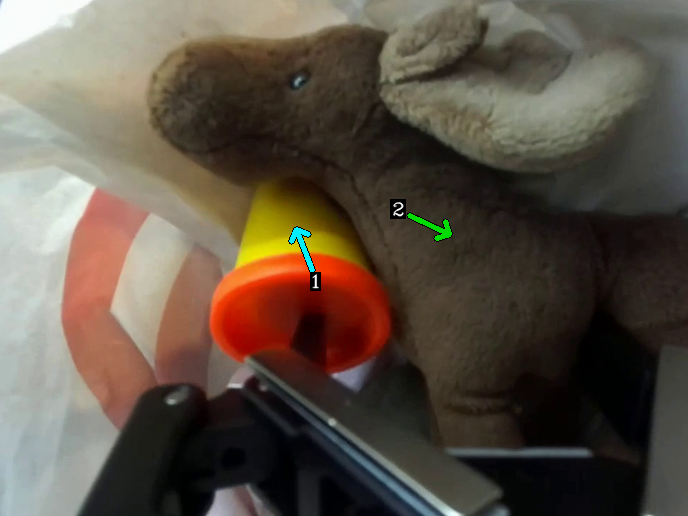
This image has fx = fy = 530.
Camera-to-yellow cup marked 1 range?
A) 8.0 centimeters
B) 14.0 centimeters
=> B) 14.0 centimeters
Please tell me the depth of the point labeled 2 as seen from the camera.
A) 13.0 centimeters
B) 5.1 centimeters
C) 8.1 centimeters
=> A) 13.0 centimeters
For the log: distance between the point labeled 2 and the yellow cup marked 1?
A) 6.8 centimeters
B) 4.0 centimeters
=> B) 4.0 centimeters
